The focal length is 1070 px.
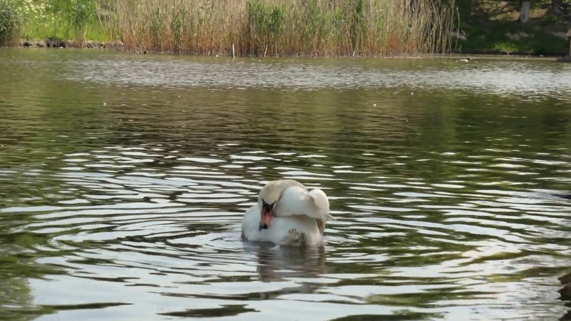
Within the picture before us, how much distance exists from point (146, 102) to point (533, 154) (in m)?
9.94

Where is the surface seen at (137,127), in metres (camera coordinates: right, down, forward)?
(-2.41, -0.54, 17.36)

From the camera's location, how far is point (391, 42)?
42.8 meters

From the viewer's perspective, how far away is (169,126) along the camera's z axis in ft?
58.1

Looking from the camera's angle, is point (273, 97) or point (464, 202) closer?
point (464, 202)

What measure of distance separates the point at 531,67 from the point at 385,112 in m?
25.3

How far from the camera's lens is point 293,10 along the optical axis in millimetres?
40719

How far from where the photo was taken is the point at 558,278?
7359 millimetres

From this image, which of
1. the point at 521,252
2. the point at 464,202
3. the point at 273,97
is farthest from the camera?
the point at 273,97

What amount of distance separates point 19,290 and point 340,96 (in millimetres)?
19904

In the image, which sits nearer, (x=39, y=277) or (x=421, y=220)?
(x=39, y=277)

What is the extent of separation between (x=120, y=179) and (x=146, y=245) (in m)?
3.47

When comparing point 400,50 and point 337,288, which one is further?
point 400,50

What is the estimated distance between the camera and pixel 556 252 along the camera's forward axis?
8.28 metres

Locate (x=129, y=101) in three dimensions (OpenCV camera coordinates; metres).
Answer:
(-3.32, -1.26, 22.72)

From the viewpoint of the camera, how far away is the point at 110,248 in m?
7.91

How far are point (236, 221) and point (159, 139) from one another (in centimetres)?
680

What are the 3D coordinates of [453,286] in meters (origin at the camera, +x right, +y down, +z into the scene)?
(1.10, 0.82, 7.00)

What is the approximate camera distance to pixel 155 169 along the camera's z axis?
12.4 m

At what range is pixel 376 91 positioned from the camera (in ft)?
93.0

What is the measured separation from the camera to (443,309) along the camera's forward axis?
6363 mm

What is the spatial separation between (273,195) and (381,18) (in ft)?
116

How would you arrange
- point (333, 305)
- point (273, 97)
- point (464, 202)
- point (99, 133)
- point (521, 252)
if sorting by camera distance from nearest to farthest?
point (333, 305)
point (521, 252)
point (464, 202)
point (99, 133)
point (273, 97)
